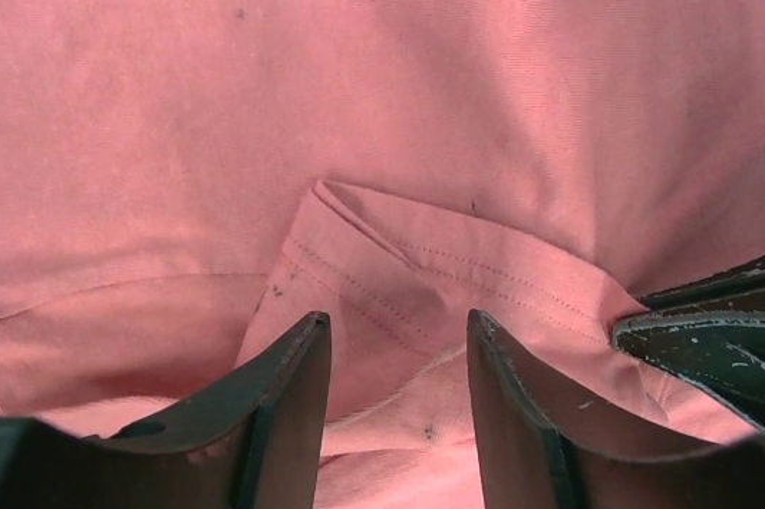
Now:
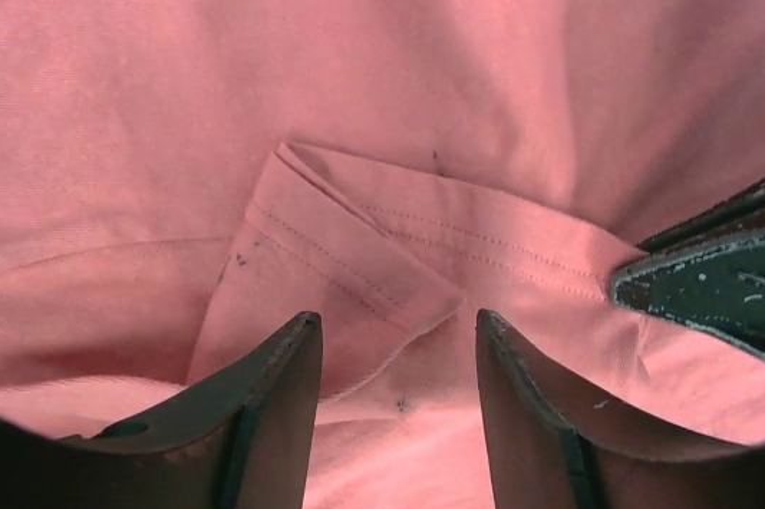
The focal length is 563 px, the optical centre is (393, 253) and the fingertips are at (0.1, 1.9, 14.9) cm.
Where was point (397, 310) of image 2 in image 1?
[423, 340]
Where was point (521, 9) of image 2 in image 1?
[562, 75]
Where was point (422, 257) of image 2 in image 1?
[449, 291]
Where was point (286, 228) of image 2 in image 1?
[320, 261]
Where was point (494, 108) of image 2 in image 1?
[532, 165]
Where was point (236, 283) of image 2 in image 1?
[271, 312]
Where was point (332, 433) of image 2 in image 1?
[361, 465]
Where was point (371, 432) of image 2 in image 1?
[398, 465]
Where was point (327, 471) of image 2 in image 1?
[354, 501]
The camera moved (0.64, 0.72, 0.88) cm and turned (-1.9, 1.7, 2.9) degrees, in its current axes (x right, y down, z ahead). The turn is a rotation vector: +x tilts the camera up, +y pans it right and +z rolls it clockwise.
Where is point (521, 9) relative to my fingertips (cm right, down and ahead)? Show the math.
Match in image 1: (562, 75)
Lens distortion: small
With the camera's turn undone = (562, 75) rotated by (1.9, -1.7, -2.9) degrees = (536, 48)
Shift in y = 48 − 9 = 39 px
Pixels from centre = 48 − 253 = -205 px
Depth = (focal length × move down − pixels from centre × move ahead) ÷ shift = (563 × 0.72 − (-205) × 0.88) ÷ 39 = (405.36 − (-180.4)) ÷ 39 = 585.76 ÷ 39 = 15.0 cm
Right of the camera = (x − centre x) × depth ÷ focal length = (521 − 393) × 15.0 ÷ 563 = 3.4 cm
Down from the camera = (y − centre y) × depth ÷ focal length = (9 − 253) × 15.0 ÷ 563 = -6.5 cm
Offset = (right, down, depth) − fingertips = (3.4, -6.5, 15.0) − (0.1, 1.9, 14.9) = (3.3, -8.4, 0.1) cm
Is that point where the fingertips would close? no
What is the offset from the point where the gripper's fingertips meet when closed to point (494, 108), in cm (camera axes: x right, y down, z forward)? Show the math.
Match in image 1: (532, 165)
Lens distortion: small
With the camera's turn undone = (532, 165) rotated by (1.9, -1.7, -2.9) degrees = (510, 140)
Shift in y = 140 − 108 = 32 px
Pixels from centre = 140 − 253 = -113 px
Depth = (focal length × move down − pixels from centre × move ahead) ÷ shift = (563 × 0.72 − (-113) × 0.88) ÷ 32 = (405.36 − (-99.44)) ÷ 32 = 504.8 ÷ 32 = 15.8 cm
Right of the camera = (x − centre x) × depth ÷ focal length = (494 − 393) × 15.8 ÷ 563 = 2.8 cm
Down from the camera = (y − centre y) × depth ÷ focal length = (108 − 253) × 15.8 ÷ 563 = -4.1 cm
Offset = (right, down, depth) − fingertips = (2.8, -4.1, 15.8) − (0.1, 1.9, 14.9) = (2.7, -6.0, 0.9) cm
Is that point where the fingertips would close? no
